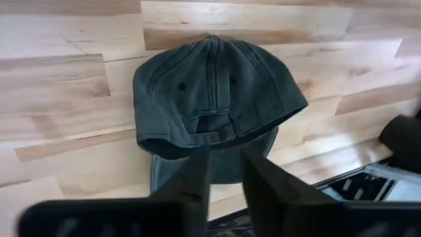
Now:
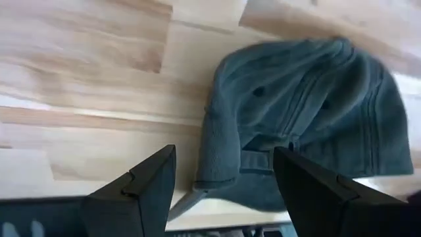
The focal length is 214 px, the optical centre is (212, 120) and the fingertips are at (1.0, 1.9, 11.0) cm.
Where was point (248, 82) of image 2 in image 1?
[168, 82]
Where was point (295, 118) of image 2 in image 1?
[215, 95]
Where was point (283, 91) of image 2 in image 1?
[198, 80]
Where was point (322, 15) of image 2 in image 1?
[195, 28]
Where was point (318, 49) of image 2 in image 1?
[194, 47]
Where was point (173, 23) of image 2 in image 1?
[106, 62]
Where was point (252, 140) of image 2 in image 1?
[199, 123]
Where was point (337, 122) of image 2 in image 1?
[252, 90]
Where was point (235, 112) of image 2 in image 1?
[173, 107]
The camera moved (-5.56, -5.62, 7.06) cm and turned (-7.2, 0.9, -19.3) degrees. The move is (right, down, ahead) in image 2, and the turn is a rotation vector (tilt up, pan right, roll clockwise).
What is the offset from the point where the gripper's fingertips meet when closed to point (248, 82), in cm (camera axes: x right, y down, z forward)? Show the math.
In image 1: (168, 82)
Lens distortion: small
Corrected for the turn = (168, 82) rotated by (7.2, -0.9, 19.3) degrees = (183, 40)
Disparity in x = 183 - 248 = -65 px
Pixels from centre = 183 - 212 = -29 px
Depth = (focal length · move right - pixels from centre · move ahead) / disparity = (214 · (-5.56) - (-29) · 7.06) / (-65) = (-1189.84 - (-204.74)) / (-65) = -985.1 / (-65) = 15.2 cm
Right of the camera = (x - centre x) · depth / focal length = (248 - 212) · 15.2 / 214 = 2.6 cm
Down from the camera = (y - centre y) · depth / focal length = (82 - 120) · 15.2 / 214 = -2.7 cm
From the fingertips = (right, down, depth) - fingertips = (2.6, -2.7, 15.2) - (1.0, 1.9, 11.0) = (1.6, -4.6, 4.2) cm
Between the fingers? no
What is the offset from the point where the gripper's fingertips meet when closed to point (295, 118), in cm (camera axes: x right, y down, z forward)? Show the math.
In image 1: (215, 95)
Lens distortion: small
Corrected for the turn = (215, 95) rotated by (7.2, -0.9, 19.3) degrees = (225, 70)
Disparity in x = 225 - 295 = -70 px
Pixels from centre = 225 - 212 = 13 px
Depth = (focal length · move right - pixels from centre · move ahead) / disparity = (214 · (-5.56) - 13 · 7.06) / (-70) = (-1189.84 - 91.78) / (-70) = -1281.62 / (-70) = 18.3 cm
Right of the camera = (x - centre x) · depth / focal length = (295 - 212) · 18.3 / 214 = 7.1 cm
Down from the camera = (y - centre y) · depth / focal length = (118 - 120) · 18.3 / 214 = -0.2 cm
From the fingertips = (right, down, depth) - fingertips = (7.1, -0.2, 18.3) - (1.0, 1.9, 11.0) = (6.1, -2.1, 7.3) cm
Between the fingers? no
